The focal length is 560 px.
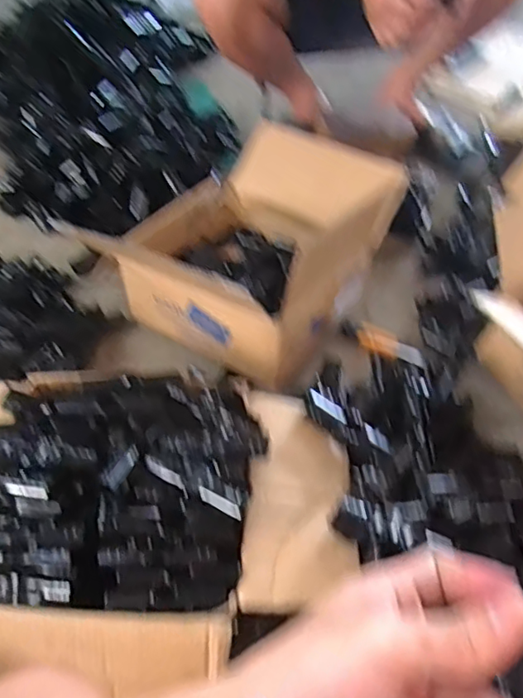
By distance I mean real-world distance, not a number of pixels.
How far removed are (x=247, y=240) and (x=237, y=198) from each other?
0.097 metres

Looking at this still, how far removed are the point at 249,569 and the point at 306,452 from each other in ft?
0.534

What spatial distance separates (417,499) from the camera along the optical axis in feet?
2.125

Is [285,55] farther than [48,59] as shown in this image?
No

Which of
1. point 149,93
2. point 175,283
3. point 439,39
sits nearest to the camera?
point 175,283

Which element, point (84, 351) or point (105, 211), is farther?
point (105, 211)

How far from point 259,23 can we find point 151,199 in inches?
15.71

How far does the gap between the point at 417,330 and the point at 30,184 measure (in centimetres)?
83.2

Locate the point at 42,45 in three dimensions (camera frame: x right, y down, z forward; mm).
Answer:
(-528, -732, 1334)

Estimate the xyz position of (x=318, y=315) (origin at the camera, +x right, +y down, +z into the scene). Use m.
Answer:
(0.088, -0.052, 0.861)

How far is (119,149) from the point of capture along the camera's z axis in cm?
112.0

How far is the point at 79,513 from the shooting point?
0.615 metres

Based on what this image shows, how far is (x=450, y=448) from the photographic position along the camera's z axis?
0.800m

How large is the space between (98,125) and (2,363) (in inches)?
21.76

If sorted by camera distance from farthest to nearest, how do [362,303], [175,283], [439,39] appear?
[439,39], [362,303], [175,283]

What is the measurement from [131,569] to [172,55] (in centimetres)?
138.1

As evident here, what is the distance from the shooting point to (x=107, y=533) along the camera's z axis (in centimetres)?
62.1

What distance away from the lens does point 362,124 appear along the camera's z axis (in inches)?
50.23

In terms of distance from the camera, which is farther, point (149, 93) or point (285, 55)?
point (149, 93)

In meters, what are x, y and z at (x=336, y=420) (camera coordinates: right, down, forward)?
(0.097, 0.093, 0.722)

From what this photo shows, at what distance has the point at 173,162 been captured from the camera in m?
1.171

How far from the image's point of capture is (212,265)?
1.115 metres

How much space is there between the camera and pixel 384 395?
857mm
